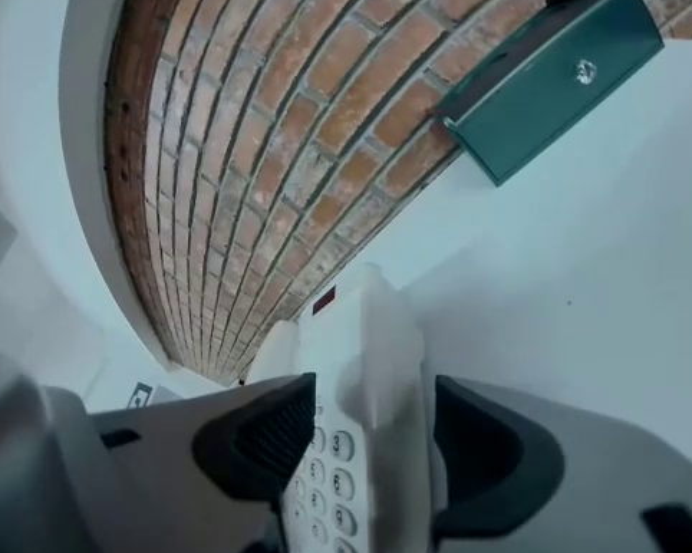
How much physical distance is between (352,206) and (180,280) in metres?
0.71

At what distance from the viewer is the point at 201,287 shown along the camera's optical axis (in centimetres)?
69.1

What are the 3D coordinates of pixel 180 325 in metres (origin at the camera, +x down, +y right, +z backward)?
(0.268, -0.911, -1.046)

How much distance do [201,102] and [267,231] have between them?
10.89 inches

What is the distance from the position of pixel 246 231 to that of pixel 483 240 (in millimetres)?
462

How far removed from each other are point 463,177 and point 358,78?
0.631 feet

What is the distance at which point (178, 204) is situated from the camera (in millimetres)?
452

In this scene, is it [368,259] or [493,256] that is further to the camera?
[368,259]

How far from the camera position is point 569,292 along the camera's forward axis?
0.245ft

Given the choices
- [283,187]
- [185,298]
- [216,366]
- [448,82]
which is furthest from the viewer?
[216,366]

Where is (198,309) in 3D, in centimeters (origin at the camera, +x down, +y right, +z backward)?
(13.8, -61.2, -82.3)

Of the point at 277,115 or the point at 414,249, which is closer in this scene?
the point at 414,249

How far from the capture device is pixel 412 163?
0.29 meters

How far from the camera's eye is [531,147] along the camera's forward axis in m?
0.12

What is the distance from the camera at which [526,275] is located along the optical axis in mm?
102

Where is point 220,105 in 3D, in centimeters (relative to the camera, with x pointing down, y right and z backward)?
(-27.9, -21.6, -28.2)

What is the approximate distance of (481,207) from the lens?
0.547ft

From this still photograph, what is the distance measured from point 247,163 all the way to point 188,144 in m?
0.14

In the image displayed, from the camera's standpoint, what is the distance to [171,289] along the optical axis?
2.539ft

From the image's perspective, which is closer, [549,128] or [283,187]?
[549,128]

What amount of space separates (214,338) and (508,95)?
4.212ft

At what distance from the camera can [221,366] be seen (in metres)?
1.42

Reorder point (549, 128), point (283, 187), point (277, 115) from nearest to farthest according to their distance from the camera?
point (549, 128) → point (277, 115) → point (283, 187)
